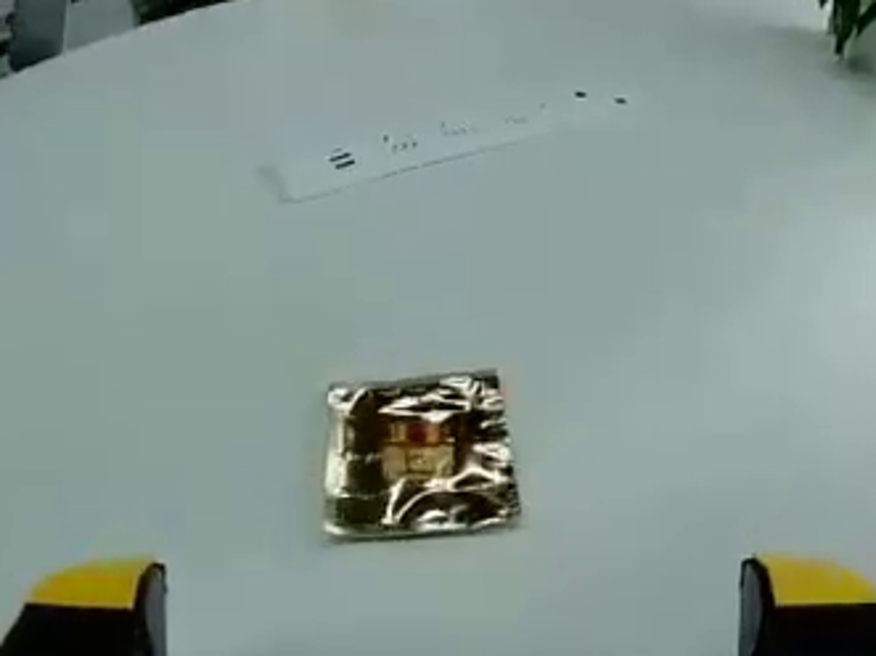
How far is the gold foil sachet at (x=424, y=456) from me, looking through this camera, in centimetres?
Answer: approx. 18.9 centimetres
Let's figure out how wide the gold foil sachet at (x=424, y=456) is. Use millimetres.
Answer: approx. 65 millimetres
